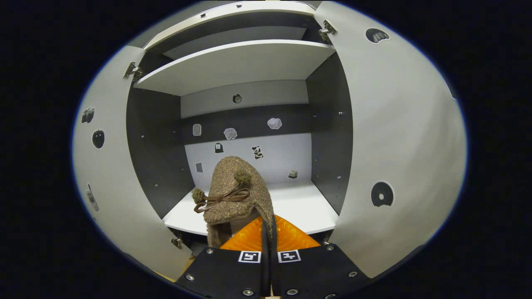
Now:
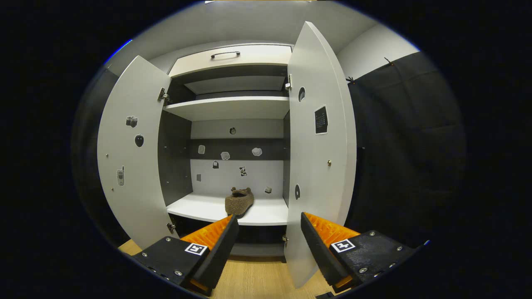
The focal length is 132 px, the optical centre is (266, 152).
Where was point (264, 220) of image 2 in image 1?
[303, 226]
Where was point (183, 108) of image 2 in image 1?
[160, 76]
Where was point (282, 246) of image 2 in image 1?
hidden
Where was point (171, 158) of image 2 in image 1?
[156, 149]
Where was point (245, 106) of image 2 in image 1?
[255, 57]
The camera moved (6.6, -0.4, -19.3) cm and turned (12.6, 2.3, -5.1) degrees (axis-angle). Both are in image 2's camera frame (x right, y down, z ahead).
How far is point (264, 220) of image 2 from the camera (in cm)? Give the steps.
In image 1: (303, 226)
Lens distortion: too large to triangulate
Estimated depth ≈ 41.5 cm
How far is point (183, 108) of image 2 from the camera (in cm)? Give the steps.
In image 1: (160, 76)
Lens distortion: too large to triangulate
Estimated depth ≈ 44.3 cm
